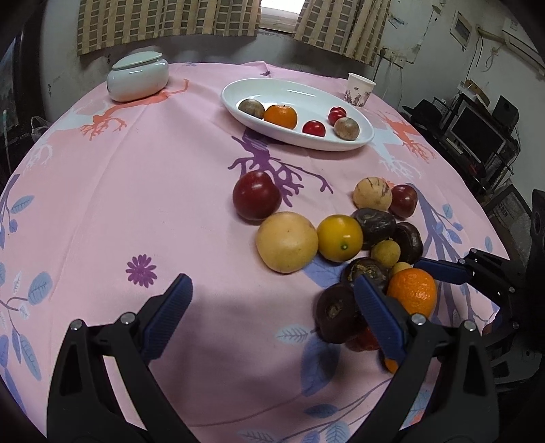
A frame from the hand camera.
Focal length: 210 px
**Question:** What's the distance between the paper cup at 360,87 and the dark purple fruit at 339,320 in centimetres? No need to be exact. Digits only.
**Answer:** 49

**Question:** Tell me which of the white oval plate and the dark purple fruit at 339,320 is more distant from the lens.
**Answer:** white oval plate

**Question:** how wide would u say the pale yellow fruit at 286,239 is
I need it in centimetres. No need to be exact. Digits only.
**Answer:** 4

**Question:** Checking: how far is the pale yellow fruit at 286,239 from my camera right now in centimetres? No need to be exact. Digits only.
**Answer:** 14

